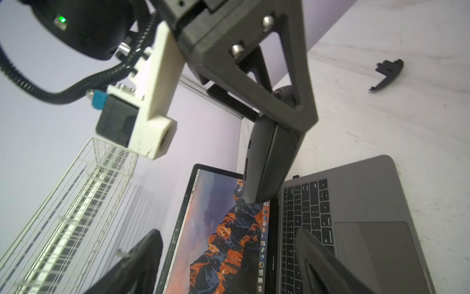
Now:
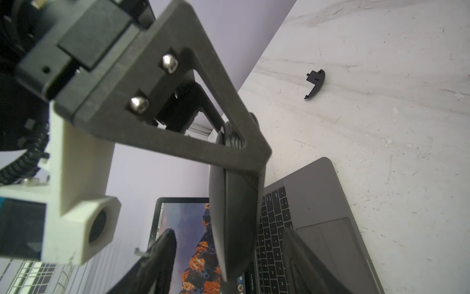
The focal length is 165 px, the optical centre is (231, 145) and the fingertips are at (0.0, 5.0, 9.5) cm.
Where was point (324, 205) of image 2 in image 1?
[375, 205]
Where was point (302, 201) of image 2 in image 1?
[347, 196]
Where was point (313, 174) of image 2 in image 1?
[368, 171]
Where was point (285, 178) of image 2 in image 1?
[329, 170]
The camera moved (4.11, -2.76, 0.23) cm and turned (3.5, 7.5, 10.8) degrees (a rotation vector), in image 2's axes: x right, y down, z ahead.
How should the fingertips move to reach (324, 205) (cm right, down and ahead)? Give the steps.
Match in image 1: (375, 205)
Lens distortion: small
With the camera's turn undone = (375, 205) rotated by (-3.5, -7.5, -10.8) degrees = (351, 186)
Disparity in x = 351 − 324 = 27 px
Pixels from centre = 351 − 231 = 120 px
Depth = (focal length × move right − pixels from centre × move ahead) / disparity = (165 × 4.11 − 120 × 0.23) / 27 = (678.15 − 27.6) / 27 = 650.55 / 27 = 24.1 cm
Right of the camera ≈ 13.6 cm
Down from the camera ≈ 8.3 cm
Offset = (right, down, depth) − fingertips = (13.6, 8.3, 24.1) − (0.0, 5.0, 9.5) = (13.6, 3.3, 14.6) cm
If I closed now, would that point be between the fingertips? no
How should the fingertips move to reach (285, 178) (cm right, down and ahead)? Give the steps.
Match in image 1: (329, 170)
Lens distortion: small
With the camera's turn undone = (329, 170) rotated by (-3.5, -7.5, -10.8) degrees = (306, 163)
Disparity in x = 306 − 285 = 21 px
Pixels from centre = 306 − 231 = 75 px
Depth = (focal length × move right − pixels from centre × move ahead) / disparity = (165 × 4.11 − 75 × 0.23) / 21 = (678.15 − 17.25) / 21 = 660.9 / 21 = 31.5 cm
Right of the camera ≈ 10.4 cm
Down from the camera ≈ 5.9 cm
Offset = (right, down, depth) − fingertips = (10.4, 5.9, 31.5) − (0.0, 5.0, 9.5) = (10.4, 0.9, 22.0) cm
If I closed now, would that point be between the fingertips? no
